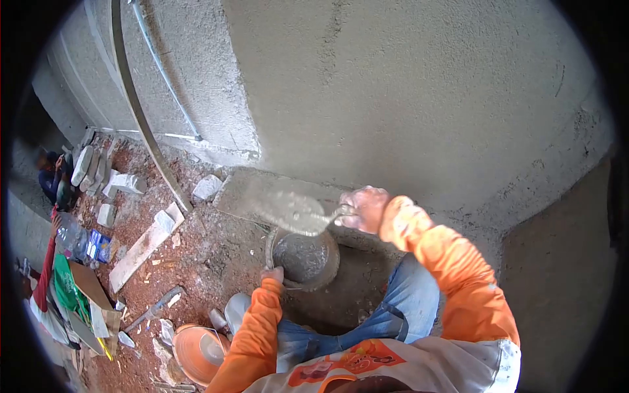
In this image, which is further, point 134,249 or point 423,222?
point 134,249

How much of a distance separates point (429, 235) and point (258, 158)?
32.51 inches

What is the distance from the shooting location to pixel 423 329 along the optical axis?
38.2 centimetres

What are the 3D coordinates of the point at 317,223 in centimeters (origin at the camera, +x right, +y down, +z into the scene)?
(0.0, 4.0, 36.7)

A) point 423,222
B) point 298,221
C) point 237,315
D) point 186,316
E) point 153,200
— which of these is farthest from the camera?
point 153,200

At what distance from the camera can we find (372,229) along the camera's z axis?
31.7cm

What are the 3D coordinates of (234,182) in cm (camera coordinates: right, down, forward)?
(-42.4, -9.8, 97.2)

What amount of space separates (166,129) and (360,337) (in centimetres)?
137.5

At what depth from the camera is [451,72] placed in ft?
0.99

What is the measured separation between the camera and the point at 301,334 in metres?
0.46

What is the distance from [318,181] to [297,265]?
0.41 metres

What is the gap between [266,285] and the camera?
18.85 inches

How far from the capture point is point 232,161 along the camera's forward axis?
1001 millimetres

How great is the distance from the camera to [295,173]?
3.025ft

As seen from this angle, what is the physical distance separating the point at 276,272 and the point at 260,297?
0.09 metres

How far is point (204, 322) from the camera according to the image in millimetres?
641

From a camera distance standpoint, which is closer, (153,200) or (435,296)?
(435,296)

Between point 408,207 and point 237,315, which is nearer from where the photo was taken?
point 408,207

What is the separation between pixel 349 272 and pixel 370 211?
0.54 metres

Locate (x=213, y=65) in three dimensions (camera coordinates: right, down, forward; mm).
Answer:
(-340, -446, 480)

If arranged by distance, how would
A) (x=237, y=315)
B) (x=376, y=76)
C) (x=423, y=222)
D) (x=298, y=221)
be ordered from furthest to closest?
(x=237, y=315) → (x=376, y=76) → (x=298, y=221) → (x=423, y=222)

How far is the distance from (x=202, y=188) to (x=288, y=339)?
91.2 centimetres

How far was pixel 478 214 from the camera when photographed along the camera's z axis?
2.340ft
